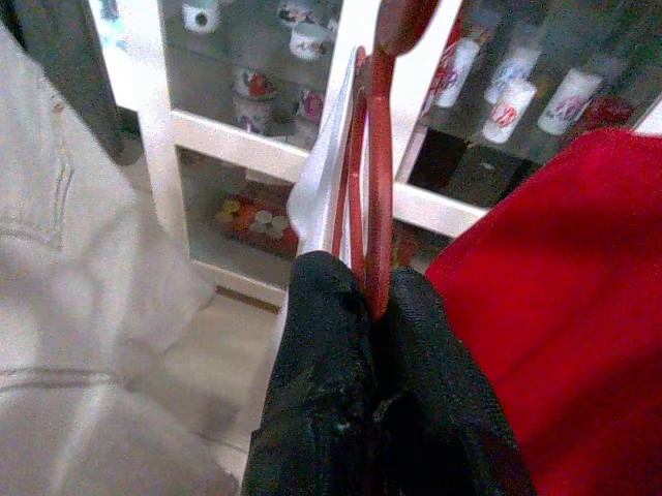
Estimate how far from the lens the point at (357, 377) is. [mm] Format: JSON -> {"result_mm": 62}
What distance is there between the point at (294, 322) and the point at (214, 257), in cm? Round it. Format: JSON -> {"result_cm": 94}
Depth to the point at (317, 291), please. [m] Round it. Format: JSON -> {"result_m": 0.07}
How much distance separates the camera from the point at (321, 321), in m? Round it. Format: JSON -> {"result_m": 0.07}
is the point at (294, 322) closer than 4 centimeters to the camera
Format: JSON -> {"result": false}
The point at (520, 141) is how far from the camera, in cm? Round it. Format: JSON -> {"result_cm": 68}
